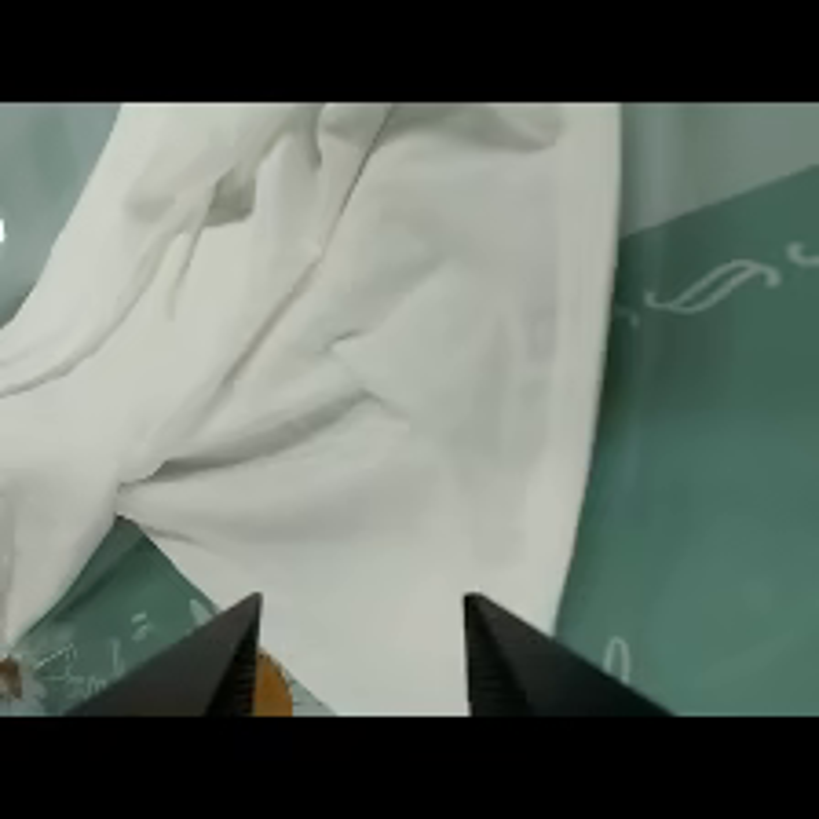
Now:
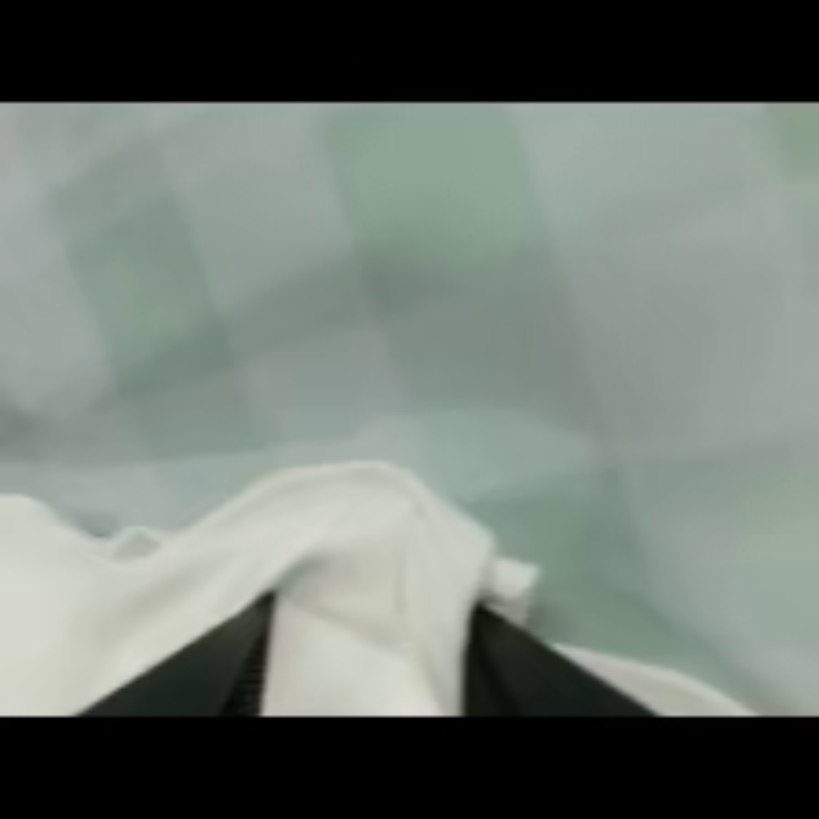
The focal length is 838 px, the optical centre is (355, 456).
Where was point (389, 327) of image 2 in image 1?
out of view
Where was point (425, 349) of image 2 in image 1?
out of view
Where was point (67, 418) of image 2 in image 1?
out of view
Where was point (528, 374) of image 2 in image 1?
out of view
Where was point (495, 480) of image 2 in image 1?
out of view
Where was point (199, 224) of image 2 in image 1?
out of view
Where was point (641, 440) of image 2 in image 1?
out of view
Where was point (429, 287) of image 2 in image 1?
out of view
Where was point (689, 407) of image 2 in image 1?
out of view
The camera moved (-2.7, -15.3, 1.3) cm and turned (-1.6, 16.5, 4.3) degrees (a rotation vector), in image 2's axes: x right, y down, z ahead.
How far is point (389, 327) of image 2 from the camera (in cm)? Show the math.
Match in image 1: out of view, so can't triangulate
Depth by eye ≈ 17.9 cm
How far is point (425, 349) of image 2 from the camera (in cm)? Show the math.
Match in image 1: out of view, so can't triangulate
Depth by eye ≈ 17.7 cm
